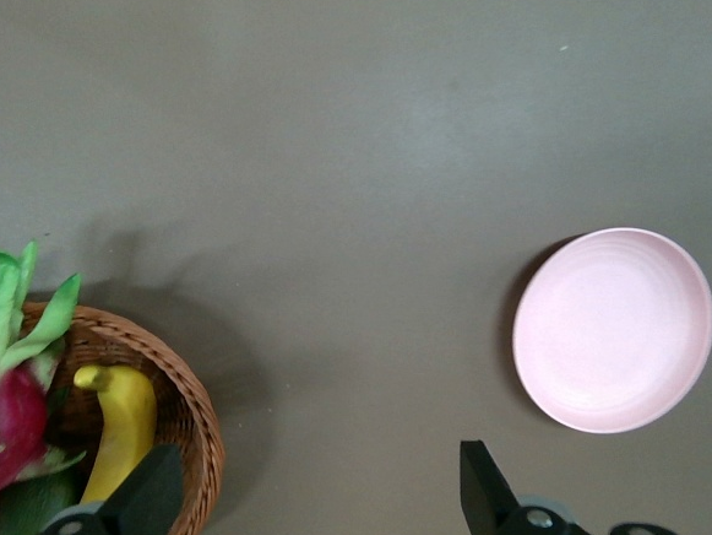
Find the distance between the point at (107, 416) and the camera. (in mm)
361
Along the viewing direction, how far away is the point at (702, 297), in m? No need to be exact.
0.45
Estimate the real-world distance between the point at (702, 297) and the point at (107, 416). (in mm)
538
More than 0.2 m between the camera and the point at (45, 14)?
yes
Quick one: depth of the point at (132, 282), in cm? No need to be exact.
41
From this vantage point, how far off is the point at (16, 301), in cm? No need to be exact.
31
